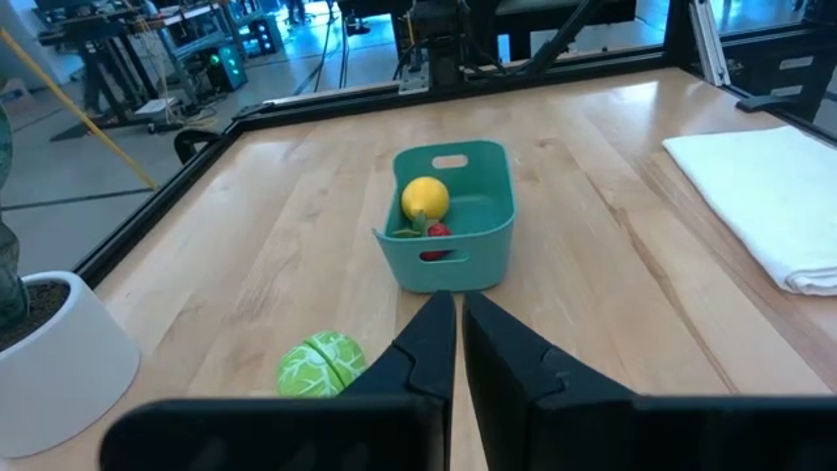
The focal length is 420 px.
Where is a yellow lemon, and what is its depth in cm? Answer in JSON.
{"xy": [425, 198], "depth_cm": 37.5}
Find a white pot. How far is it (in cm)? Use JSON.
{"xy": [68, 368], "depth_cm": 25.6}
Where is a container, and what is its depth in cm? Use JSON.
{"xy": [468, 164], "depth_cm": 40.5}
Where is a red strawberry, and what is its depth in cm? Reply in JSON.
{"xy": [434, 255], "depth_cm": 30.0}
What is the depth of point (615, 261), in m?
0.323
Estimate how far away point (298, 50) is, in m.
5.209
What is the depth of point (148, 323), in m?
0.348
